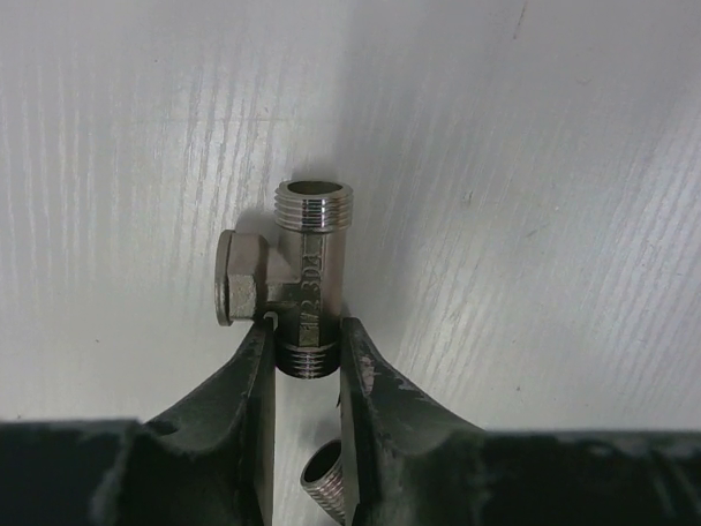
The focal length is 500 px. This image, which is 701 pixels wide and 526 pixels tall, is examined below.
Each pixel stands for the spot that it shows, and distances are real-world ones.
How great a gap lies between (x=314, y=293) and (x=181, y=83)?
0.064 m

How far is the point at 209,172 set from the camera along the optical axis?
133mm

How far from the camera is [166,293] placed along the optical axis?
0.479 feet

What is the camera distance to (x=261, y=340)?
122 millimetres

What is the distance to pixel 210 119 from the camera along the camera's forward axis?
12.8cm

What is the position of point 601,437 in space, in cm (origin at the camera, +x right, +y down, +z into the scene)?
(1.6, 1.1, 3.3)

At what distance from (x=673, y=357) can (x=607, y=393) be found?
0.068 ft

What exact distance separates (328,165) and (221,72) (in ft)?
0.117

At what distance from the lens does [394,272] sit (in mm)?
142

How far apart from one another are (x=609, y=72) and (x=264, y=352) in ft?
0.349

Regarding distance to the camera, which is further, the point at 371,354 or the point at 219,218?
the point at 219,218

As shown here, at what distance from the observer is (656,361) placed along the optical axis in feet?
0.489

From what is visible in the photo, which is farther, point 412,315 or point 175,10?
point 412,315

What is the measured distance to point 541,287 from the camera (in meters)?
0.142

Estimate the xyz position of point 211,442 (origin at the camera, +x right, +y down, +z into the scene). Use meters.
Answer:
(-0.020, 0.025, 0.069)

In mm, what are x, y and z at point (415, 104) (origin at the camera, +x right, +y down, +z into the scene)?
(16, -40, 126)

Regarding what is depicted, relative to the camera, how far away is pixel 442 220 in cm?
13.6

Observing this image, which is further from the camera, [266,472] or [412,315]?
[412,315]

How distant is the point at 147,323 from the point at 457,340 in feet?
0.309

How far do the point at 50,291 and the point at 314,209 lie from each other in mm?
91

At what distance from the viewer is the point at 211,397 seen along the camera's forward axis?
8.8 cm
